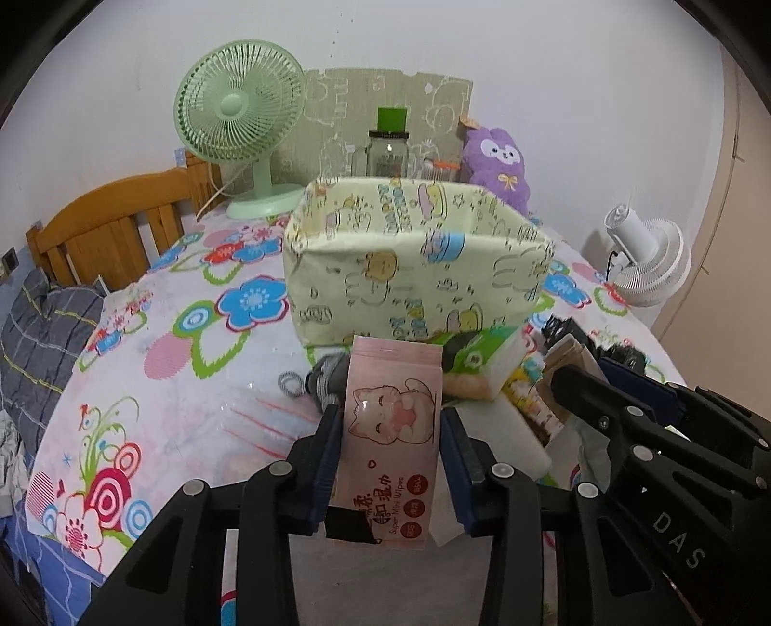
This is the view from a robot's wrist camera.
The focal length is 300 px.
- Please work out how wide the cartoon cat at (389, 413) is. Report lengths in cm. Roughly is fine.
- I'd estimate 2cm.
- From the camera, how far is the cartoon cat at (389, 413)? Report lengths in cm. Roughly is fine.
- The cartoon cat at (389, 413) sits about 12cm away.
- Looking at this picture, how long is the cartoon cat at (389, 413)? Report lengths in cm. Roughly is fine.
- My estimate is 3cm.
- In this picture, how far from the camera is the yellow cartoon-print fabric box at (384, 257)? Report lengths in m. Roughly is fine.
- That's 0.18m.
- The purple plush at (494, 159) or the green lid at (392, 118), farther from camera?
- The purple plush.
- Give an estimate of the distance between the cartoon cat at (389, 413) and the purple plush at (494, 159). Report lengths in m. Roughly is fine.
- Somewhere around 0.57m.
